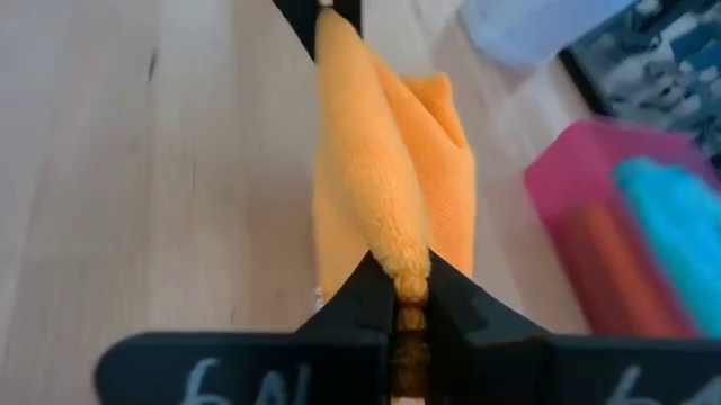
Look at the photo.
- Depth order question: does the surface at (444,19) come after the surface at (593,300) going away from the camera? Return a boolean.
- true
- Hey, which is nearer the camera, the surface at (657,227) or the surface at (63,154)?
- the surface at (63,154)
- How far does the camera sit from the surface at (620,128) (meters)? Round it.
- 0.32 m
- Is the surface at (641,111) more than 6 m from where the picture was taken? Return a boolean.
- false
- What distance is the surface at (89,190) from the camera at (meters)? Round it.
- 0.18 m
